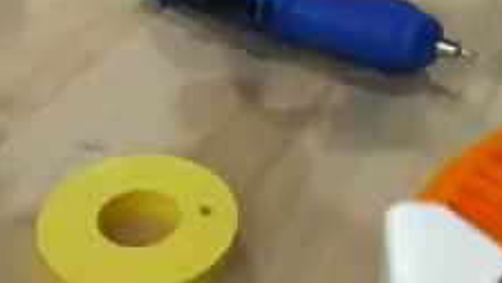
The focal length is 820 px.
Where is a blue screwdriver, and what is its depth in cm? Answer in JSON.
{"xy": [341, 19], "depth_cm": 48.9}
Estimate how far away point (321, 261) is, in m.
0.377
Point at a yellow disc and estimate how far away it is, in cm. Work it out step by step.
Position in the image: (122, 277)
Edges: (36, 234), (234, 234)
Span in pixels = 234 - 36 = 198 px
Physical span ≈ 8.5 cm
Depth = focal length · physical span / span in pixels = 820 · 8.5 / 198 = 35.2 cm
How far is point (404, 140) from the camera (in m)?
0.456
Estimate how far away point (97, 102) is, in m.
0.460
